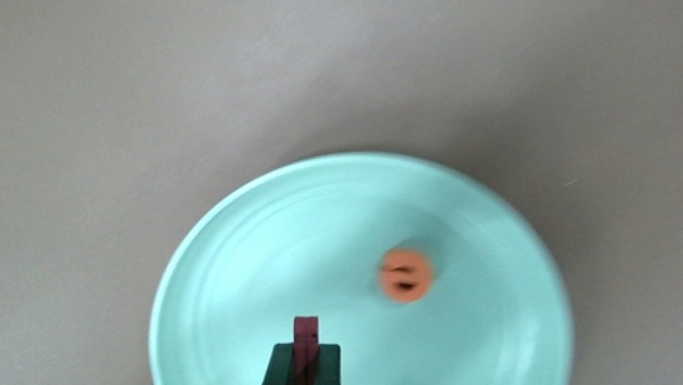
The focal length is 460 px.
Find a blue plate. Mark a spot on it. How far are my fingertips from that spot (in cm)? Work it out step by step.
Where the fingertips would meet: at (305, 370), depth: about 16.4 cm
Blue plate: at (295, 245), depth: about 22.2 cm
Forward = object depth - fingertip depth = 22.2 - 16.4 = 5.8 cm
Right of the fingertips: about -0.8 cm
Down from the fingertips: about -3.9 cm
Total distance = sqrt(forward^2 + right^2 + down^2) = sqrt(5.8^2 + (-0.8)^2 + (-3.9)^2) = 7.0 cm
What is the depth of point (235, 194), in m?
0.197
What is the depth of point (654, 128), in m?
0.214
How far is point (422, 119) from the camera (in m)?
0.215
